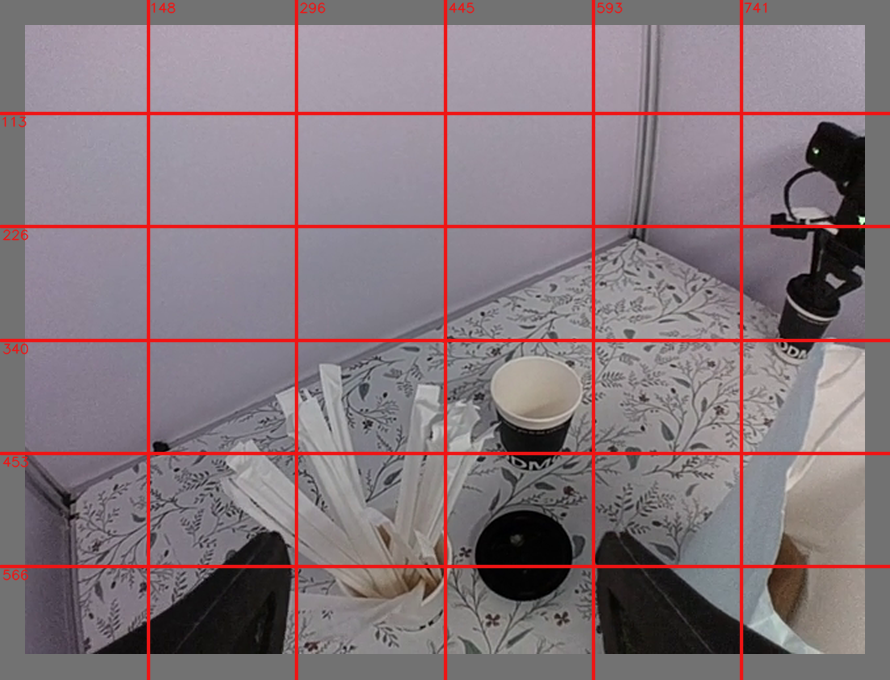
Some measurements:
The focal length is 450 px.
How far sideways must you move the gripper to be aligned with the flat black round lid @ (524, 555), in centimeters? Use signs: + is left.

-7.8

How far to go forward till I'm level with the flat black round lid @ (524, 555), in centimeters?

19.4

